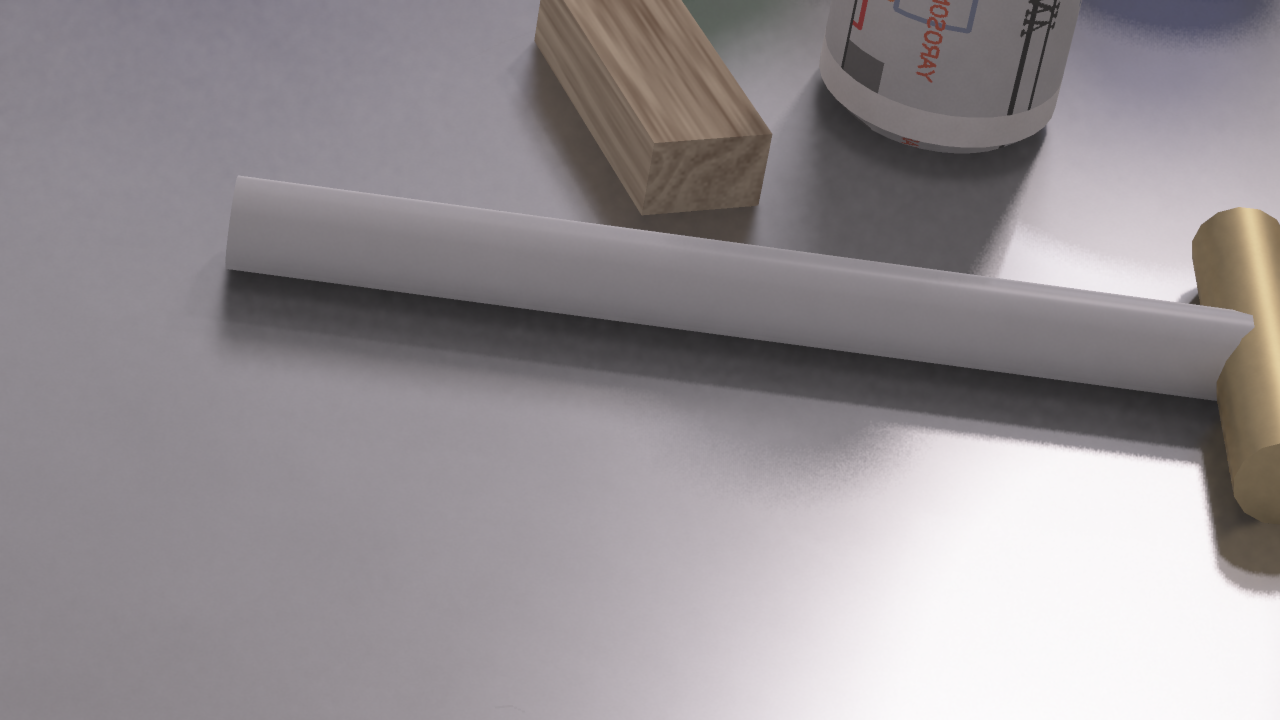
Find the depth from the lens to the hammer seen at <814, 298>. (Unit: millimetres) 978 millimetres
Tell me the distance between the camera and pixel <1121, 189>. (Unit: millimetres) 1085 millimetres
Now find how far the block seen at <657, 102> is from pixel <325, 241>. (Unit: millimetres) 119 millimetres
